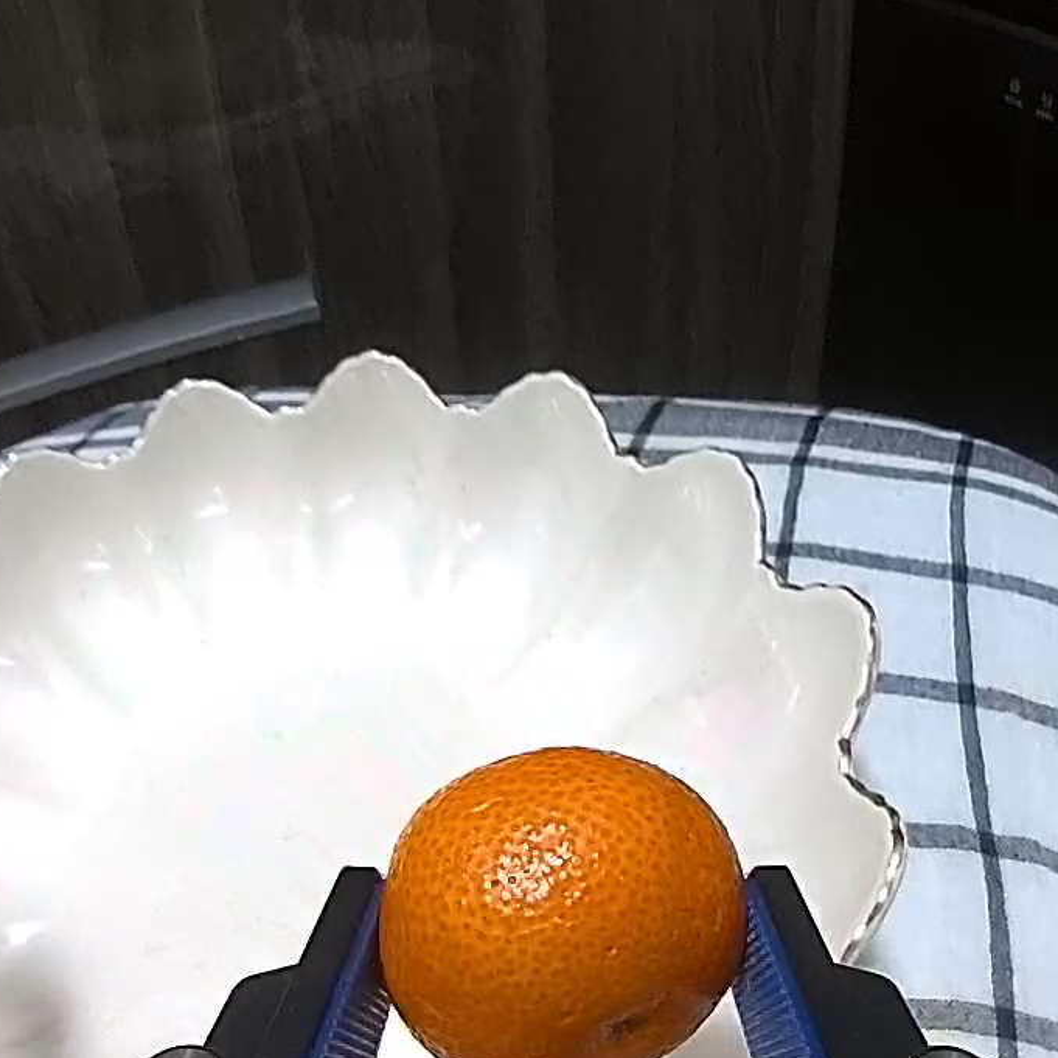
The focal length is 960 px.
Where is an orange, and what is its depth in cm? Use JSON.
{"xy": [561, 925], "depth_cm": 9.6}
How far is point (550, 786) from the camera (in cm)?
10.7
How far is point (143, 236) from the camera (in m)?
0.564
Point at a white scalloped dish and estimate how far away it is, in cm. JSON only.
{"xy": [199, 665], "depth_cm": 29.3}
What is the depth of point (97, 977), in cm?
21.8
